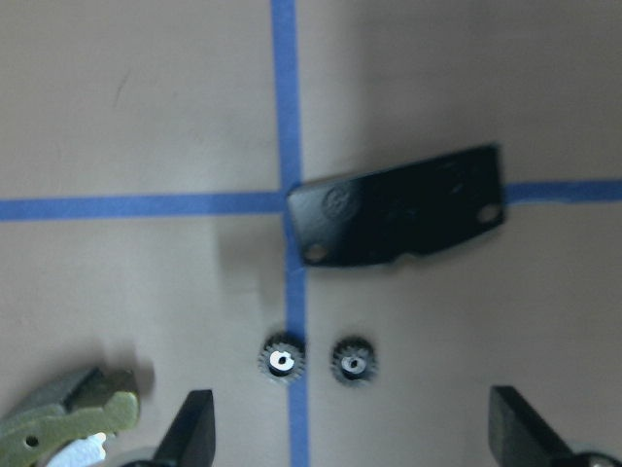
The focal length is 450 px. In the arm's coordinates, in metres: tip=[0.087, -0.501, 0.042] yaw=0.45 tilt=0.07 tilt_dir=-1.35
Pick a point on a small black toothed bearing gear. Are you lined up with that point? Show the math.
Small black toothed bearing gear: at (355, 367)
Spot straight below the gripper: (342, 336)
Error right in the image ≈ 0.005 m
Error up in the image ≈ -0.012 m
Image right, in the arm's axes = (cos(yaw), sin(yaw)) = (cos(0.45), sin(0.45)) = (0.900, 0.435)
Image up, in the arm's axes = (-sin(yaw), cos(yaw)) = (-0.435, 0.900)
Move = error right × image right + error up × image up = 0.005 × (0.900, 0.435) + (-0.012) × (-0.435, 0.900) = (0.010, -0.009) m
Target = tip + move = (0.087, -0.501) + (0.010, -0.009) = (0.097, -0.510) m
Distance to move = √(0.010² + (-0.009)²) = 0.013 m
Lined up (within 0.02 m)? 0.013 < 0.02, so yes
